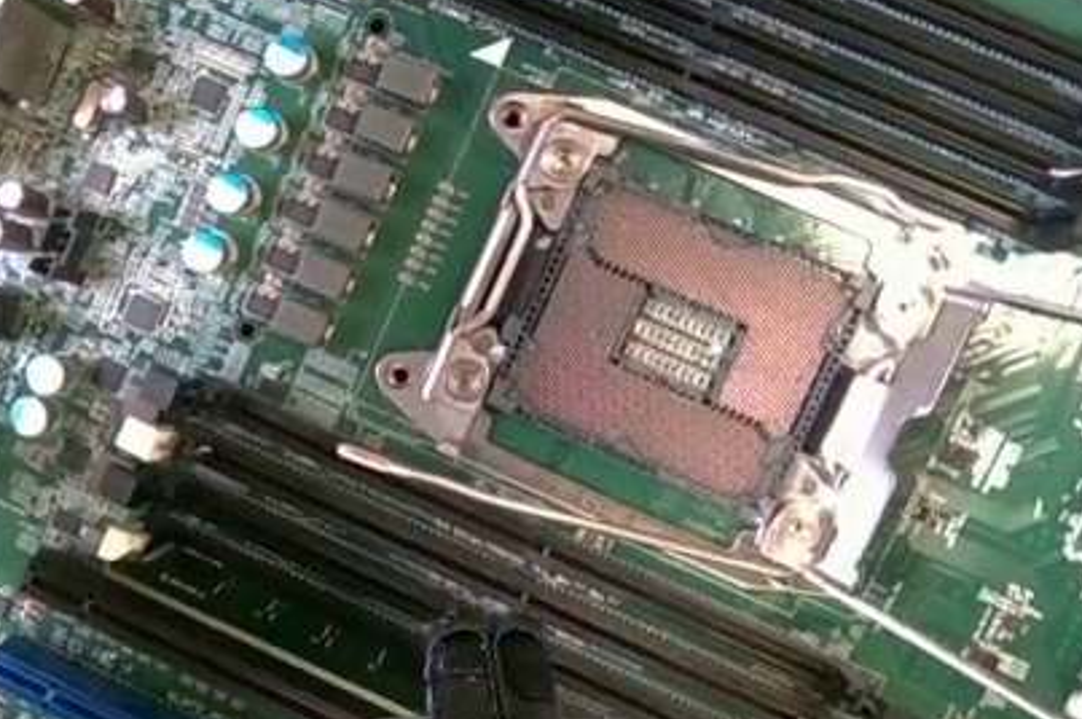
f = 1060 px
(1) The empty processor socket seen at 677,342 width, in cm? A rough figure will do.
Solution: 6 cm
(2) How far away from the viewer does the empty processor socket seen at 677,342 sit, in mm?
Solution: 206 mm
